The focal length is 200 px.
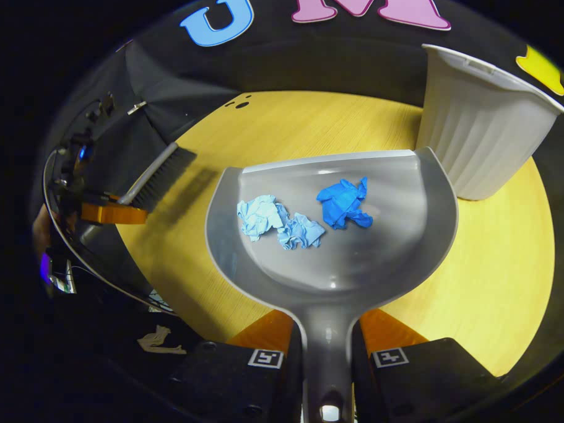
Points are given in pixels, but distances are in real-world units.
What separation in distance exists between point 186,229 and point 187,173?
186mm

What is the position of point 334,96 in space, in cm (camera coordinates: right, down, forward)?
(13.7, -39.1, 48.7)

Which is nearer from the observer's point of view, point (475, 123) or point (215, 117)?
point (475, 123)

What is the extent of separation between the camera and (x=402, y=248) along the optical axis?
0.137 m

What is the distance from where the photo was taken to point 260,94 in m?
0.632

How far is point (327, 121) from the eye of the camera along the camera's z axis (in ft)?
1.357

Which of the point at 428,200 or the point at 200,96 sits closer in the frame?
the point at 428,200

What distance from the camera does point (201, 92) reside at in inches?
25.74

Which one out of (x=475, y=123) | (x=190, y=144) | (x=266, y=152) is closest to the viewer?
(x=475, y=123)

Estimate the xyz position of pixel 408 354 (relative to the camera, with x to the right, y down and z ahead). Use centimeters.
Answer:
(5.0, 7.1, 5.0)

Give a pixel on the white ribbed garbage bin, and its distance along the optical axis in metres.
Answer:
[479, 135], 0.136 metres

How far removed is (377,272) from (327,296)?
0.046 m

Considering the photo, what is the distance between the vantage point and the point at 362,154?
0.559 ft

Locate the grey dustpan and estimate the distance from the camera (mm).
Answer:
(402, 259), 132 mm

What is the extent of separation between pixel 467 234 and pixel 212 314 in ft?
1.332

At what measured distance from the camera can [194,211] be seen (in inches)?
14.41

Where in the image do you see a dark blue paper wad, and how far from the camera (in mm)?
(343, 203), 169 mm

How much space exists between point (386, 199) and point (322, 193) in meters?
0.060

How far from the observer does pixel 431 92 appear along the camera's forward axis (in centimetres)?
16.9

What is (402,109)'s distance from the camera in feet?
1.263
